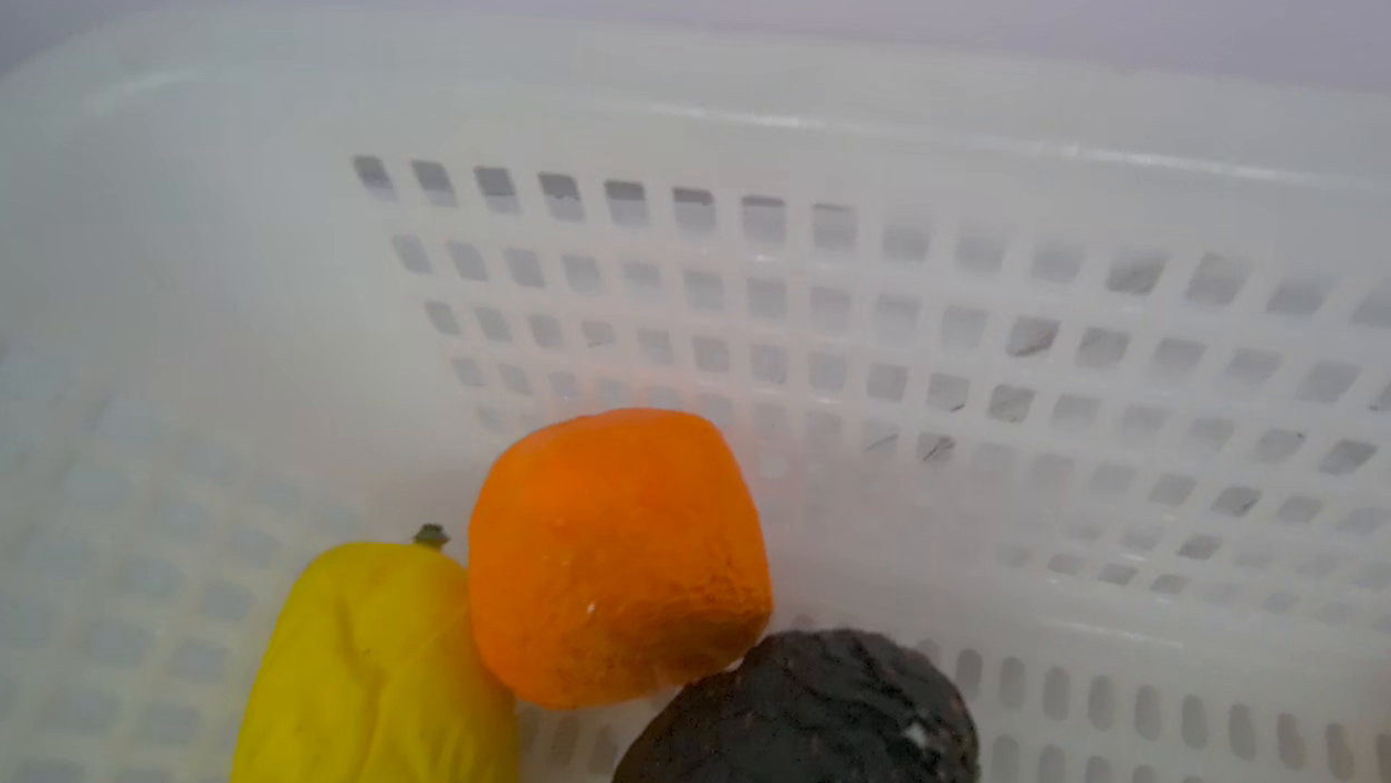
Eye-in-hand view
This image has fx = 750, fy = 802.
Input: Which vertical line of a 3x3 composition grid lies closer to the white perforated basket at (1272, 411): left or right?
Output: right
Input: Because of the white perforated basket at (1272, 411), which side of the frame is the risky lane, left or right?
Output: right
